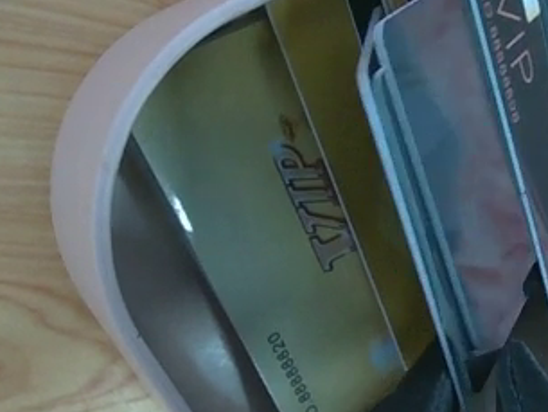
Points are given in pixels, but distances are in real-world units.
Euclidean point (333, 378)–point (333, 74) ... 6.3 centimeters
front-most of point (194, 281), point (455, 411) ... point (455, 411)
point (333, 74) observed depth ... 14.9 centimeters
lens-to-point (441, 150) distance ... 13.2 centimeters
point (333, 378) distance to camera ... 16.5 centimeters
